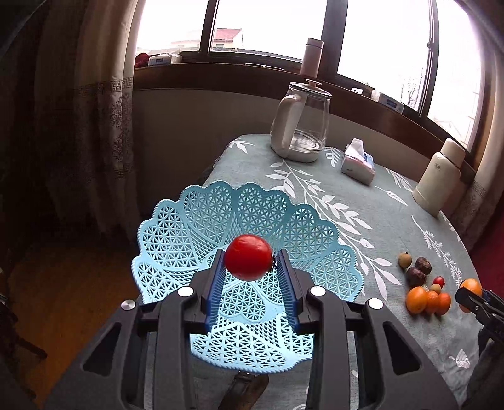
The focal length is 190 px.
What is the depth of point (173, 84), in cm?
63.3
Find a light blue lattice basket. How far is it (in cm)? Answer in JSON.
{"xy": [252, 336], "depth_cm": 14.2}
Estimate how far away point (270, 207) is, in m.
0.256
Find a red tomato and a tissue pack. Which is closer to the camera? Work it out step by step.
Red tomato: pixel (247, 256), depth ≈ 10.9 cm
Tissue pack: pixel (357, 164), depth ≈ 43.8 cm
Comparison: 10.9 < 43.8
Answer: red tomato
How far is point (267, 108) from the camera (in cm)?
64.9
